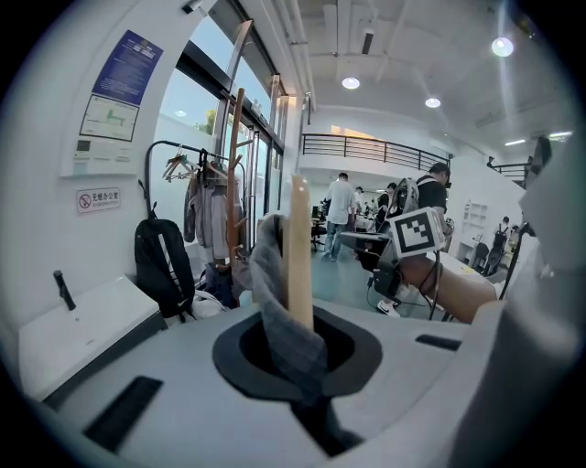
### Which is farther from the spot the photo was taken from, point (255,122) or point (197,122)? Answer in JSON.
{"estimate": "point (255,122)"}

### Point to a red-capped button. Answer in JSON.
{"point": null}

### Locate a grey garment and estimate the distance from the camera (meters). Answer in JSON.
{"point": [275, 283], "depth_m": 0.09}

